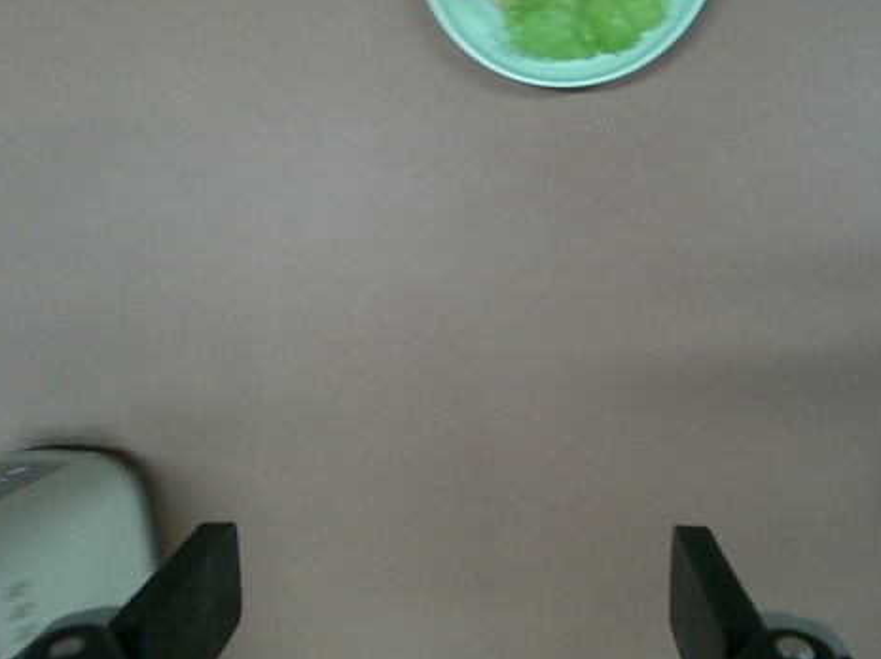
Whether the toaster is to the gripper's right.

No.

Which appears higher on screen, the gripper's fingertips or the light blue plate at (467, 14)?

In the 2D image, the light blue plate at (467, 14) appears higher than the gripper's fingertips.

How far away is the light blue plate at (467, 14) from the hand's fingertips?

42.5 centimeters in a straight line.

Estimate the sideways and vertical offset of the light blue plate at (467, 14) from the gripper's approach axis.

It's 1.3 centimeters to the left and 22.3 centimeters up in the gripper's frame.

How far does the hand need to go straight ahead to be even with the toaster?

28.3 centimeters.

